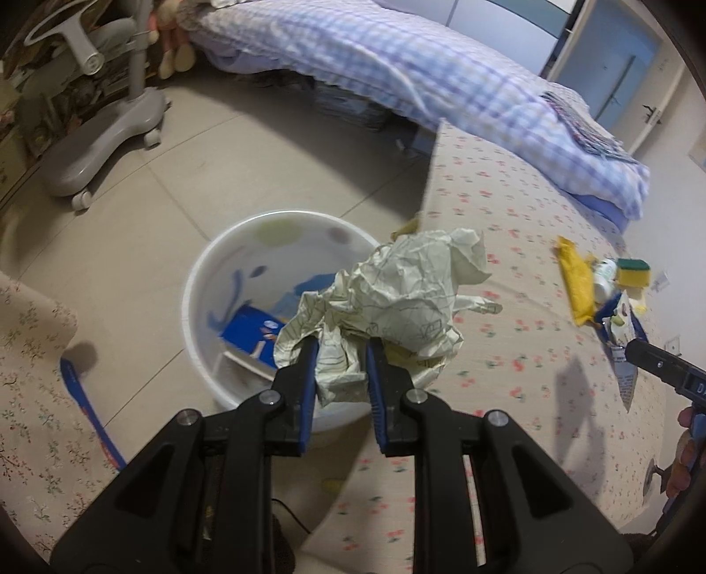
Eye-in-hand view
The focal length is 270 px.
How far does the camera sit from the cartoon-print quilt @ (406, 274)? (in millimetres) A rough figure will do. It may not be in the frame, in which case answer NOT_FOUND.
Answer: NOT_FOUND
Find the blue carton and give the pixel. It may not be in the frame, in which case answer NOT_FOUND.
Answer: (252, 332)
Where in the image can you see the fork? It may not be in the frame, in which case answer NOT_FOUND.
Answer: NOT_FOUND
Give a pixel on the checked quilt, and its distance along the optical axis in millimetres. It may not be in the frame, in which case answer NOT_FOUND.
Answer: (419, 76), 440mm
what's the real distance pixel (257, 104) to the white waste bin @ (199, 283)
(in millimetres) A rough figure will do. It may not be in the frame, in which case answer NOT_FOUND.
Answer: Roughly 962mm
